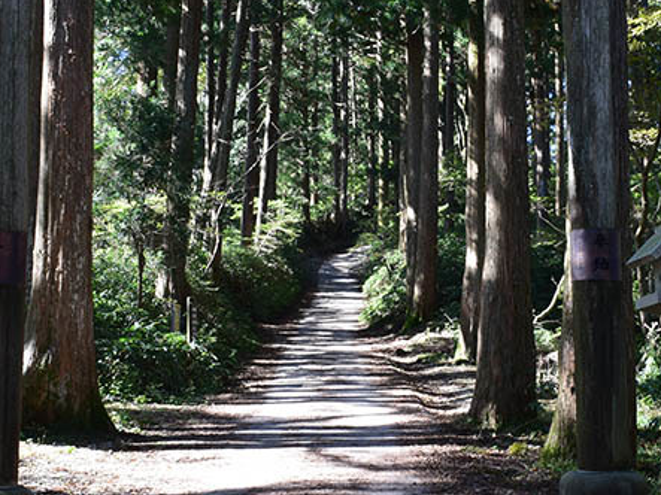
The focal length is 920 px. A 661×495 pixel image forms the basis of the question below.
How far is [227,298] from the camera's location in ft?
85.4

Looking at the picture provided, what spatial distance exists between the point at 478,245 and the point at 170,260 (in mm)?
6436

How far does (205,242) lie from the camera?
999 inches

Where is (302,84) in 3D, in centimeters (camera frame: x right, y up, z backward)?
(-117, 707, -3993)

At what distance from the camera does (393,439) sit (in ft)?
38.1

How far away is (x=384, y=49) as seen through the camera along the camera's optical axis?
1213 inches

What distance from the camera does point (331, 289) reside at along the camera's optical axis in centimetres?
4242

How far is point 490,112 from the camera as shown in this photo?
12495mm

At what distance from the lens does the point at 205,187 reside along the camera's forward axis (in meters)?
23.5

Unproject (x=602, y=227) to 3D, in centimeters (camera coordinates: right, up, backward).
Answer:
(213, 16, -702)

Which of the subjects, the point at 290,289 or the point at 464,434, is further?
the point at 290,289

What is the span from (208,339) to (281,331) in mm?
9394

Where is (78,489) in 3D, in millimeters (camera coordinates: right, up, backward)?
(-2332, -2262, -8831)

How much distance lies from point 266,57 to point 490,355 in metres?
21.5

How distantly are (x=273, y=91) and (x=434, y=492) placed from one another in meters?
23.2

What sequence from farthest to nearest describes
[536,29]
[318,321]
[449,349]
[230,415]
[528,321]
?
[318,321] → [449,349] → [536,29] → [230,415] → [528,321]

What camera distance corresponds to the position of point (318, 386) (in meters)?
17.4

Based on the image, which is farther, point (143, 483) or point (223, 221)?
point (223, 221)

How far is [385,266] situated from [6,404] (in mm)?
28904

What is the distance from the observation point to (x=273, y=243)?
114 feet

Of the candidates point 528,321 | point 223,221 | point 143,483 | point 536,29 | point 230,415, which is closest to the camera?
point 143,483

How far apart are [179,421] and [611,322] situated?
818 cm

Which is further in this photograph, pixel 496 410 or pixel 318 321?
pixel 318 321
